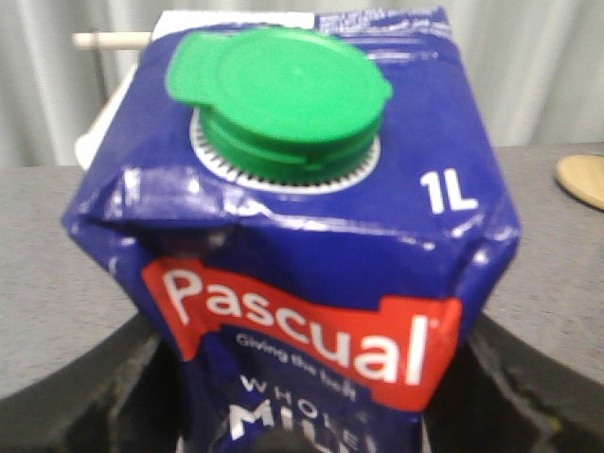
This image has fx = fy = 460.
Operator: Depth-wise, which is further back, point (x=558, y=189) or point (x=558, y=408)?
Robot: point (x=558, y=189)
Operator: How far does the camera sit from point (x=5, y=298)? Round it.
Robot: Around 0.37 m.
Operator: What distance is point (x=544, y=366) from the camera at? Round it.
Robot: Point (x=544, y=366) sits about 0.08 m away.
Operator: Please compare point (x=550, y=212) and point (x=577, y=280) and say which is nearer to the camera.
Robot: Point (x=577, y=280) is the nearer one.
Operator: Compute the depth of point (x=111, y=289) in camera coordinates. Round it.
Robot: 0.39 m.
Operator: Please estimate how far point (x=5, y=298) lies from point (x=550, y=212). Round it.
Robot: I get 0.53 m.
